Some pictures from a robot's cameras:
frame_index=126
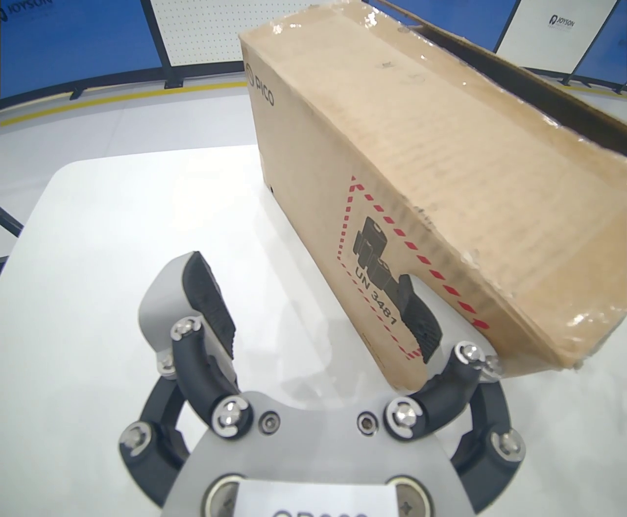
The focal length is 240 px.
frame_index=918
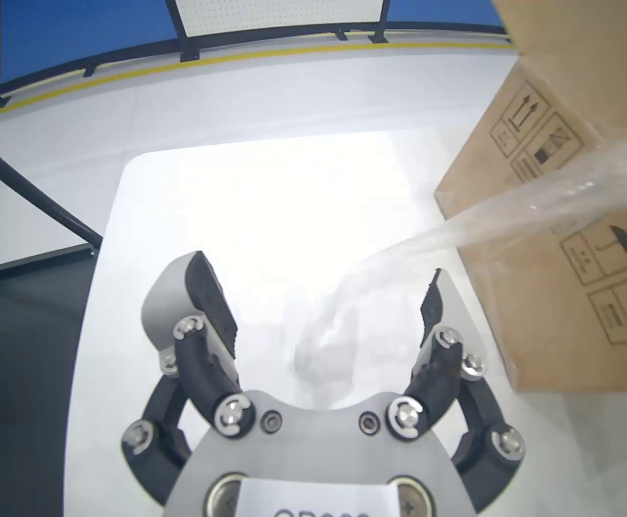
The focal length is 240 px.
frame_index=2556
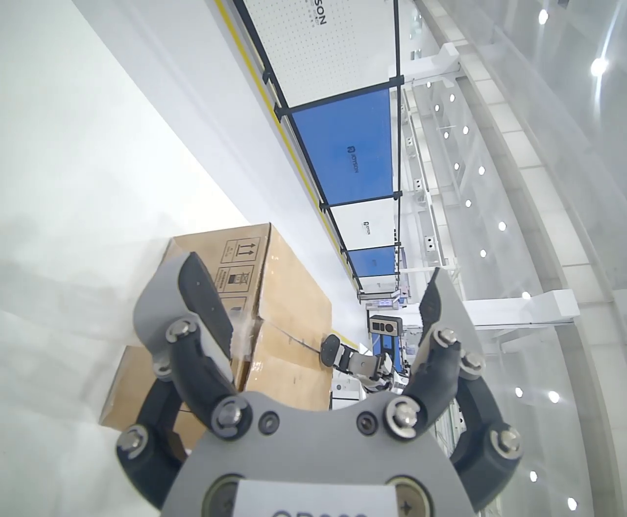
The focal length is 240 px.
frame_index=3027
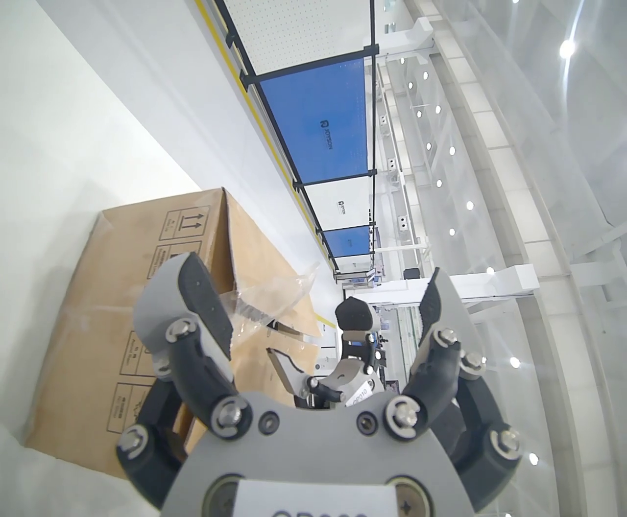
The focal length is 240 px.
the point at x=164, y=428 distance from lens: 0.07 m
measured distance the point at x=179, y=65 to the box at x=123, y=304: 1.64 m
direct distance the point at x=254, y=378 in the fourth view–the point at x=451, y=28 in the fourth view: 8.68 m
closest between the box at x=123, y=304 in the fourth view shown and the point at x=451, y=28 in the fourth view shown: the box at x=123, y=304 in the fourth view shown
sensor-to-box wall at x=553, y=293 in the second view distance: 0.16 m
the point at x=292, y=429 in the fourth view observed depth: 0.06 m
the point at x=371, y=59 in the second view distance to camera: 1.66 m
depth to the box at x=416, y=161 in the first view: 0.11 m
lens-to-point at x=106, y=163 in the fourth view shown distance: 0.27 m
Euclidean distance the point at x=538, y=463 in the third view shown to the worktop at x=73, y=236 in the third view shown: 7.78 m
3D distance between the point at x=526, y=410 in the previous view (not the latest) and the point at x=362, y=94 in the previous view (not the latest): 7.05 m
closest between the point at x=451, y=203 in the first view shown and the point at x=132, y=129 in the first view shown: the point at x=451, y=203 in the first view shown
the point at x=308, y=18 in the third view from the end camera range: 1.61 m
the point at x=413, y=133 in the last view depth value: 6.86 m
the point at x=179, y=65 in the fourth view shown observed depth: 1.23 m
